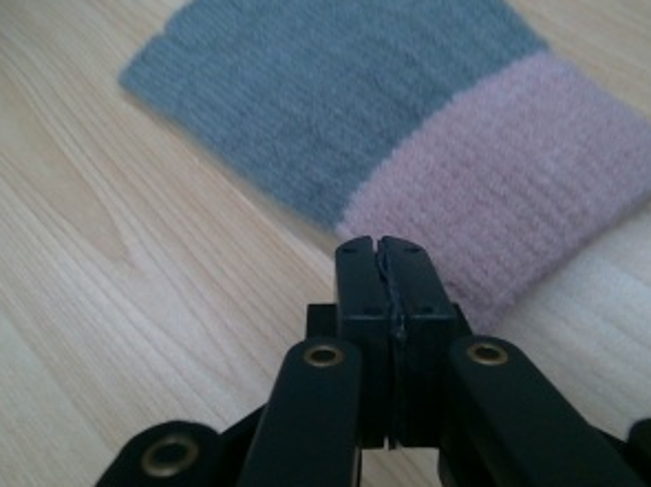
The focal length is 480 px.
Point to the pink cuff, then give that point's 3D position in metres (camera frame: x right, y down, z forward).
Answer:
(519,199), at (0.049, -0.011, 0.119)

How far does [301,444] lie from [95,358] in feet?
0.369

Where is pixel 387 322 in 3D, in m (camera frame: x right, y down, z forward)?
(0.010, 0.013, 0.076)

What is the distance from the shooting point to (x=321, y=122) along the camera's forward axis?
0.149 metres

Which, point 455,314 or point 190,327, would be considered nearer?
point 455,314

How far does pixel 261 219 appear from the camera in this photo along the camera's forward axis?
149 millimetres

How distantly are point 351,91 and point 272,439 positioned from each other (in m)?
0.119

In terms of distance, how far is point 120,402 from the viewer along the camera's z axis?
139 millimetres

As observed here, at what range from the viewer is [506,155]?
0.402ft

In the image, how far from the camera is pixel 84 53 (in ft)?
0.586

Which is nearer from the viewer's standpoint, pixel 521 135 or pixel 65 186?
pixel 521 135

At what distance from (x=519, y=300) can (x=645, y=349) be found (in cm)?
3.4

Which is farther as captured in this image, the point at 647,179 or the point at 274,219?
the point at 274,219

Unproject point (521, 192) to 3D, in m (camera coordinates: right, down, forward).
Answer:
(0.049, -0.013, 0.120)

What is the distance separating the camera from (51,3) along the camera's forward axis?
0.189 m

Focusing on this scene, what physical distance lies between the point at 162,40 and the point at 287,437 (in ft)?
0.528

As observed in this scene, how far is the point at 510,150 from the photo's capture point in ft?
0.403

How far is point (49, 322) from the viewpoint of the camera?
15.0 cm
